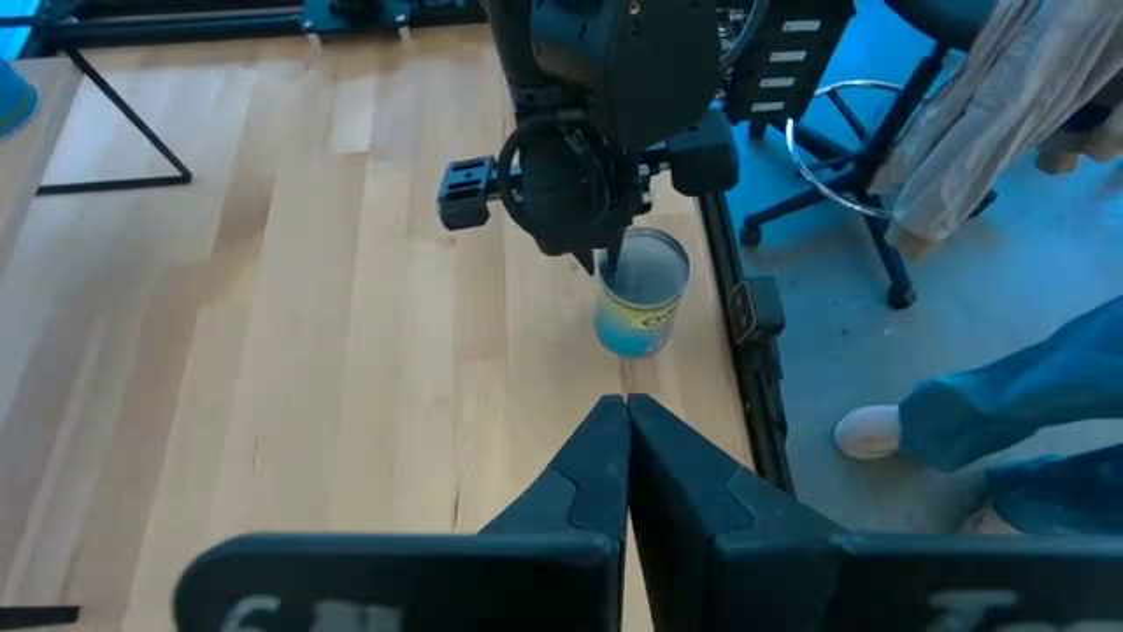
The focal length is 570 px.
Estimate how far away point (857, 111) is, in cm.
159.6
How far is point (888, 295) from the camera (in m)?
1.44
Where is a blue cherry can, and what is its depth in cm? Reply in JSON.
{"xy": [641, 297], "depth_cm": 41.3}
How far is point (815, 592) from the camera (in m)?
0.04
